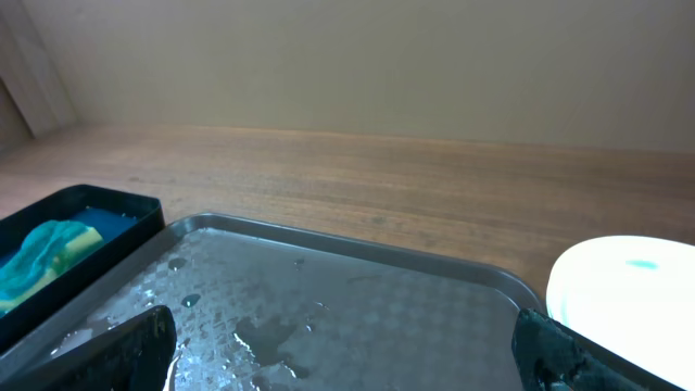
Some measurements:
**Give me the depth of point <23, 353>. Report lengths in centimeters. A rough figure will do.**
29

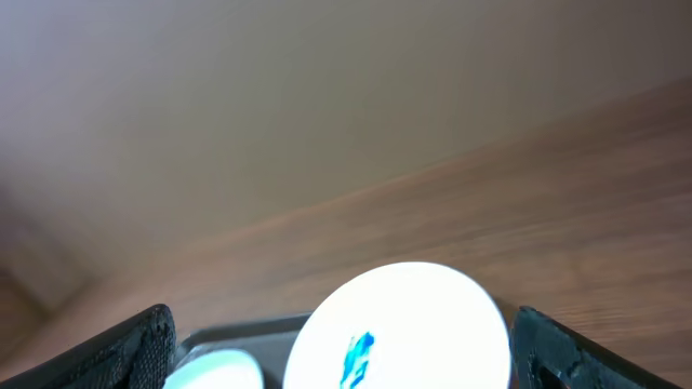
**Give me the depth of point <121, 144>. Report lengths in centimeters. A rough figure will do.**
70

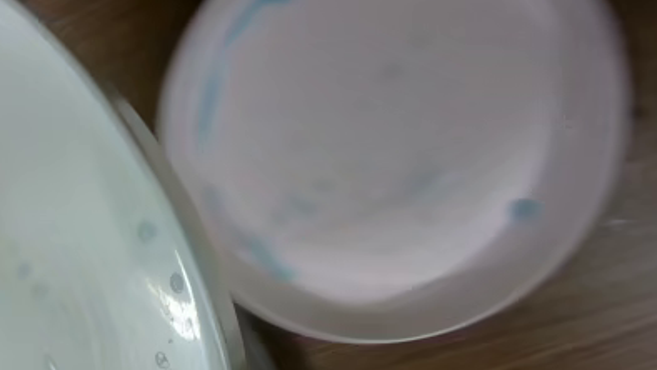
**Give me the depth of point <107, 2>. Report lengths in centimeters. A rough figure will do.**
23

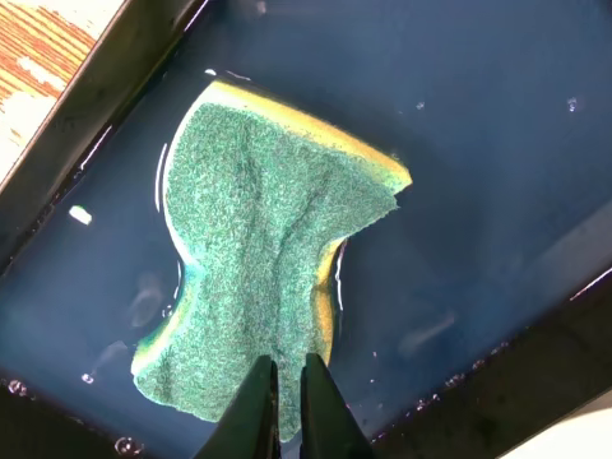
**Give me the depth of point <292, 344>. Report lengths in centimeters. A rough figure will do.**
14

